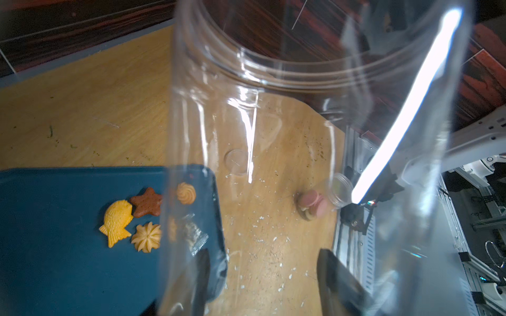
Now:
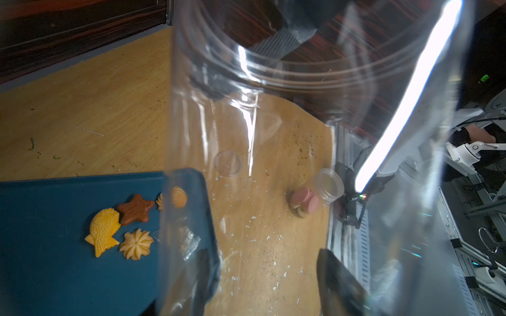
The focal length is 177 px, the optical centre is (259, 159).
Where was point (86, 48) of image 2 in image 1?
[104, 39]
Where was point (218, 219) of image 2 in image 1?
[226, 217]
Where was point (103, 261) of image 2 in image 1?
[116, 252]
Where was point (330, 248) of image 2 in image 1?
[336, 252]
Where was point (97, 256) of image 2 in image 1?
[110, 246]
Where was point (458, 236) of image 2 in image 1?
[467, 249]
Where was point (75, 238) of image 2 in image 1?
[89, 227]
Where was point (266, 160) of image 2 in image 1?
[276, 160]
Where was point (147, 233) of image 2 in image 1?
[158, 227]
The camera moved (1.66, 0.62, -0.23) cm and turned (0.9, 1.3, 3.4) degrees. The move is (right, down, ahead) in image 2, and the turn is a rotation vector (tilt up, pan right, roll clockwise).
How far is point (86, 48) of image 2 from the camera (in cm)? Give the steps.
Match in image 1: (104, 39)
Lens distortion: small, but non-square pixels can throw off triangulation
Depth by eye: about 43.7 cm
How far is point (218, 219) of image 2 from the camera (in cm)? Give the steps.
Match in image 1: (226, 217)
Lens distortion: small
With the camera's turn undone = (226, 217) rotated by (-0.9, -1.3, -3.4) degrees = (225, 222)
Shift in x = 225 - 218 = 7 px, too small to triangulate
Depth by eye: about 35.7 cm
